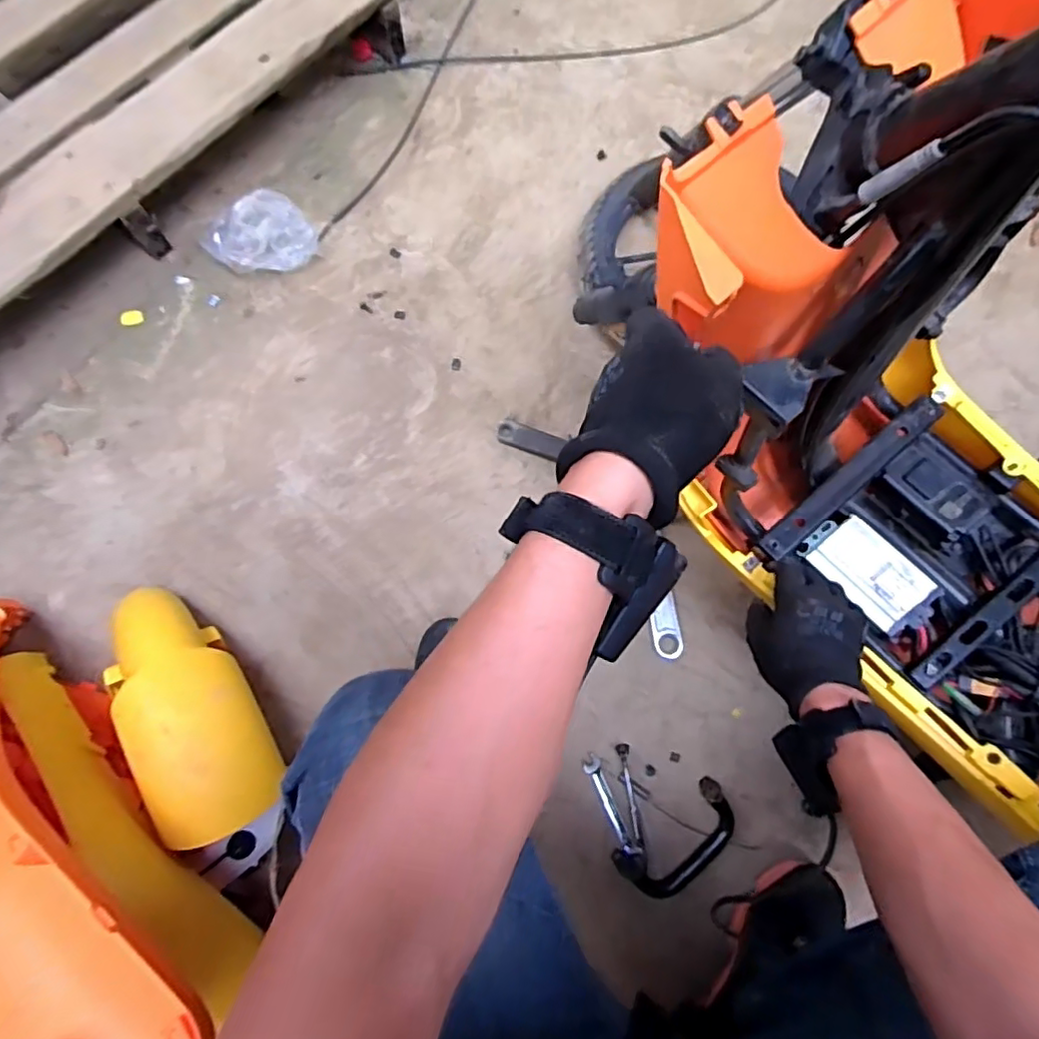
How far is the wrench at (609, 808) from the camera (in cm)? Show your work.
Edges: (589, 757), (626, 850)
True span parallel to the image plane: about 12.1 cm
Span in the image = sqrt((626 - 589)^2 + (850 - 757)^2) = 100 px
Focal length: about 610 px
Depth = focal length * true span / span in the image = 610 * 12.1 / 100 = 73.8 cm
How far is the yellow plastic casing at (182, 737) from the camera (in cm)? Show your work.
Edges: (131, 592), (236, 832)
True span parallel to the image plane: about 30.1 cm
Span in the image = sqrt((236 - 131)^2 + (832 - 592)^2) = 262 px
Depth = focal length * true span / span in the image = 610 * 30.1 / 262 = 70.1 cm
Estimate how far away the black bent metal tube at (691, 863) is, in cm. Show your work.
Edges: (632, 882), (730, 803)
True span parallel to the image plane: about 14.8 cm
Span in the image = sqrt((730 - 632)^2 + (882 - 803)^2) = 126 px
Depth = focal length * true span / span in the image = 610 * 14.8 / 126 = 71.7 cm
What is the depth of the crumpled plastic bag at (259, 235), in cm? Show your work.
Edges: (202, 237), (318, 237)
True span parallel to the image plane: about 18.0 cm
Span in the image = 318 - 202 = 116 px
Depth = focal length * true span / span in the image = 610 * 18.0 / 116 = 94.7 cm
